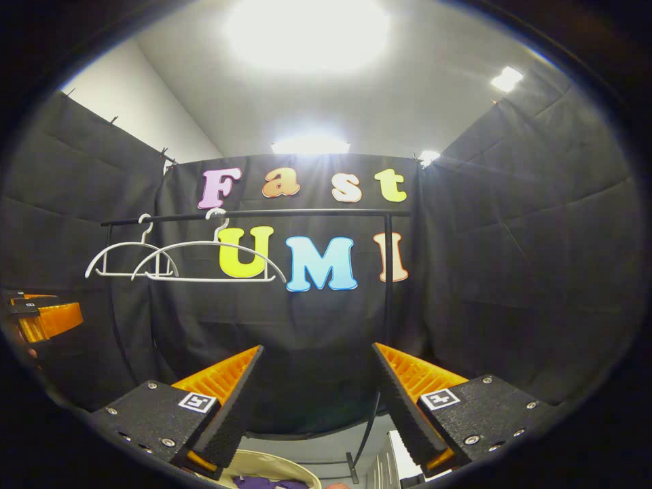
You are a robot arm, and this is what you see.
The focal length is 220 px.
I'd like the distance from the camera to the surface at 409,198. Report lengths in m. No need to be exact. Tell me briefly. Depth: 1.2 m.
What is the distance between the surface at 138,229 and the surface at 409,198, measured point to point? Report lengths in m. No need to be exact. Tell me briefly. Roughly 1.6 m in a straight line.
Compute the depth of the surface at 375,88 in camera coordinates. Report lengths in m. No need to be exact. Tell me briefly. Its depth is about 1.6 m.
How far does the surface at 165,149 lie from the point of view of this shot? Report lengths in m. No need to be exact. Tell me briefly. Estimated at 1.2 m.
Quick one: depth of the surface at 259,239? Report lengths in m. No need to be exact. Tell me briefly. Around 1.1 m.
